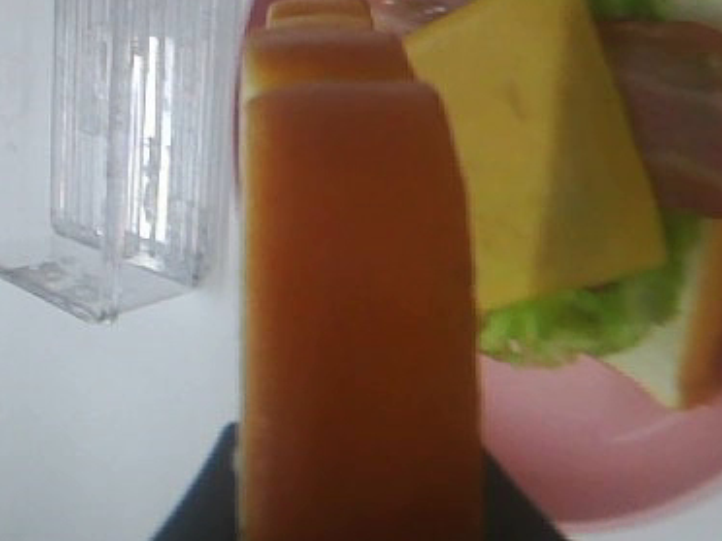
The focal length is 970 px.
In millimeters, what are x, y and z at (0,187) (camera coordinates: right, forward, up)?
(-182, 484, 42)

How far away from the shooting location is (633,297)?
248 mm

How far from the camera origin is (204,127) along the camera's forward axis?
39.8 cm

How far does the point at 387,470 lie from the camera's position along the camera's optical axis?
0.251 ft

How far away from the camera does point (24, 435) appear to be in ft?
1.744

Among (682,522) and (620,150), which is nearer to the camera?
(620,150)

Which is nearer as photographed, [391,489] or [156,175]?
[391,489]

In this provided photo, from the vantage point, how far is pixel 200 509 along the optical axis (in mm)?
95

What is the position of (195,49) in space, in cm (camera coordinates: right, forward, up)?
(-6.9, 39.7, 9.2)

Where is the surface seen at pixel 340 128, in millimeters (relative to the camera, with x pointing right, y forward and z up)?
(-2, 77, 11)

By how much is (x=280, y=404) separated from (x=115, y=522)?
1.416 ft

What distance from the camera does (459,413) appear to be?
0.254 feet

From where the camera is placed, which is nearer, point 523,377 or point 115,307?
point 523,377

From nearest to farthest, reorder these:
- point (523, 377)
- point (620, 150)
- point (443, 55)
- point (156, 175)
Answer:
point (620, 150), point (443, 55), point (523, 377), point (156, 175)

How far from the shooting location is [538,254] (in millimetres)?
253

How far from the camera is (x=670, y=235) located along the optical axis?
239 mm

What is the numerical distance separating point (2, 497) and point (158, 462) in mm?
163

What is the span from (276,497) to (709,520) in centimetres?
22.6

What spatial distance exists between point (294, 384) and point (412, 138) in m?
0.022

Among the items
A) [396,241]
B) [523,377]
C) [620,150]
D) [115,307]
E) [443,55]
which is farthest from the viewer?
[115,307]

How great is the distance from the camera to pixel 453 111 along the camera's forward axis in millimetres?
265

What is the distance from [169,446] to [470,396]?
379mm
